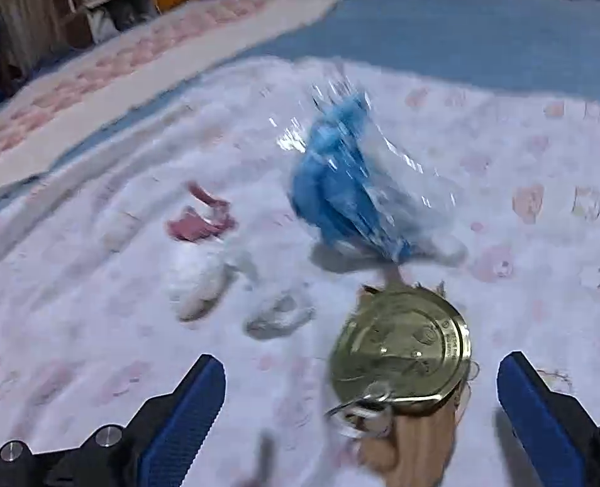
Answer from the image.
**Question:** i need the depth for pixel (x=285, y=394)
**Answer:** 15.3 centimetres

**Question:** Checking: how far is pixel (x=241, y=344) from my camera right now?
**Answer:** 18.1 centimetres

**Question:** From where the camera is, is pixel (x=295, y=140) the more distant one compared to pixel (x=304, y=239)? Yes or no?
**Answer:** yes

